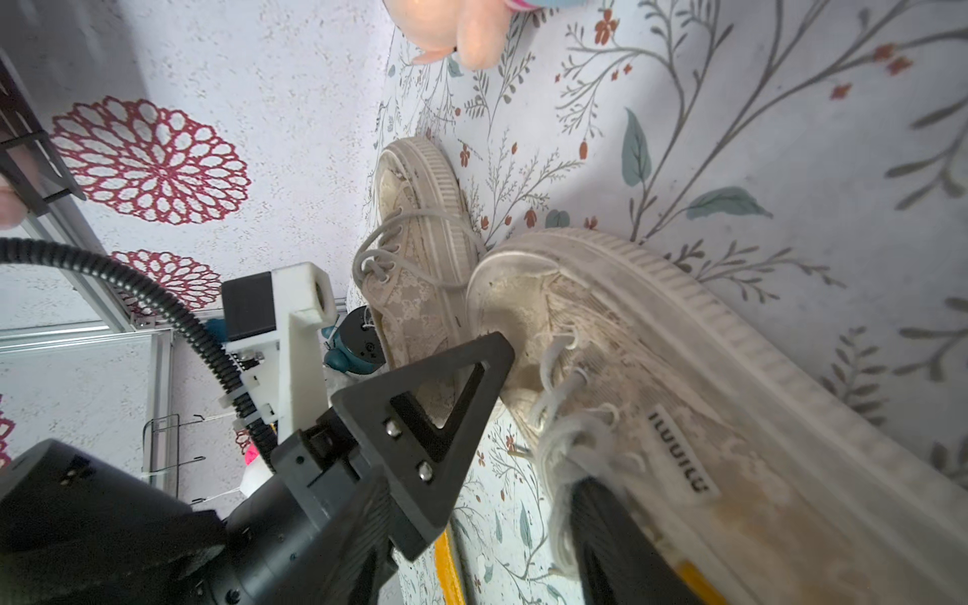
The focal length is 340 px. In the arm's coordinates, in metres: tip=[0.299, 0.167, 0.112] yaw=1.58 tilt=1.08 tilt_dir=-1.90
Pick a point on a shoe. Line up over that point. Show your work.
Shoe: pixel (411, 276)
Going straight down, the gripper lands at: (689, 404)
Error right in the image: about -0.170 m
Error up in the image: about 0.038 m
Image right, in the arm's axes = (cos(yaw), sin(yaw)) = (cos(1.58), sin(1.58)) = (-0.009, 1.000)
Image up, in the arm's axes = (-sin(yaw), cos(yaw)) = (-1.000, -0.009)
Move = error right * image right + error up * image up = -0.170 * (-0.009, 1.000) + 0.038 * (-1.000, -0.009) = (-0.036, -0.170) m
Goal = tip + move = (0.299, 0.167) + (-0.036, -0.170) = (0.263, -0.003) m
Distance to move = sqrt((-0.036)^2 + (-0.170)^2) = 0.174 m
Lined up to begin with (within 0.02 m)? 0.174 >= 0.02, so no
